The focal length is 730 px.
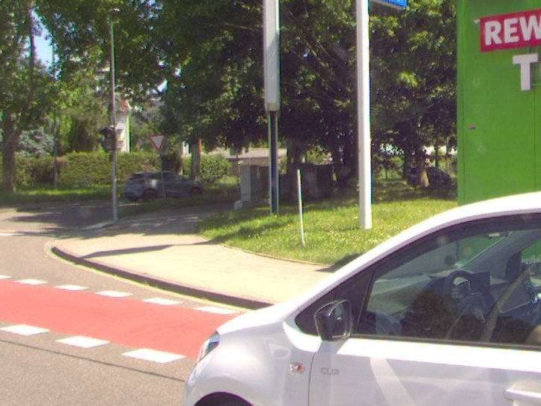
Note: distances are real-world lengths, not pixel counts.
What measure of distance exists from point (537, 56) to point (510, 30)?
0.54 m

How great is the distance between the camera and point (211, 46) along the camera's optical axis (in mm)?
21917

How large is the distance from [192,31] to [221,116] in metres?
2.54

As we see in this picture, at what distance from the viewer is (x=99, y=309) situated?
29.5 feet

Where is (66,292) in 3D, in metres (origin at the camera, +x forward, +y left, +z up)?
(10.48, 2.62, -1.13)

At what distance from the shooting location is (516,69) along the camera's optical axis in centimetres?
929

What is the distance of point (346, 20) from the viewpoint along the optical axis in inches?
663

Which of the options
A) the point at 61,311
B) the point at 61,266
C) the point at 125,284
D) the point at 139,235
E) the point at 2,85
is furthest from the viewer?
the point at 2,85

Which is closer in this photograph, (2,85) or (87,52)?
(2,85)

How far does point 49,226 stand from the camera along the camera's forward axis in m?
24.5

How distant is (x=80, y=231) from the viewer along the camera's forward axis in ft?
71.3

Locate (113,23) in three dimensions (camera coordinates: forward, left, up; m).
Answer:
(54.35, 10.71, 12.25)

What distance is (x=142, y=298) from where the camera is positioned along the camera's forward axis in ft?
31.9

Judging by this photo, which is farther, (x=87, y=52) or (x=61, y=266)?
(x=87, y=52)

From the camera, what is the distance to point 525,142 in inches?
365

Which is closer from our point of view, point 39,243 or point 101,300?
point 101,300

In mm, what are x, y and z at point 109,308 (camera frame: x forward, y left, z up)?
(8973, 1778, -1148)

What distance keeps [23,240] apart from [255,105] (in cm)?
876

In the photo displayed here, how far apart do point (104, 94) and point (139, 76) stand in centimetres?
2451

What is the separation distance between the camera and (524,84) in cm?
910

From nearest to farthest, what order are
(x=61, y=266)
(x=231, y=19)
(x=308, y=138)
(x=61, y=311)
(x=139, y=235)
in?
(x=61, y=311) < (x=61, y=266) < (x=139, y=235) < (x=231, y=19) < (x=308, y=138)

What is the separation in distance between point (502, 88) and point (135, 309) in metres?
5.36

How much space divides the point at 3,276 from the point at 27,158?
5158 centimetres
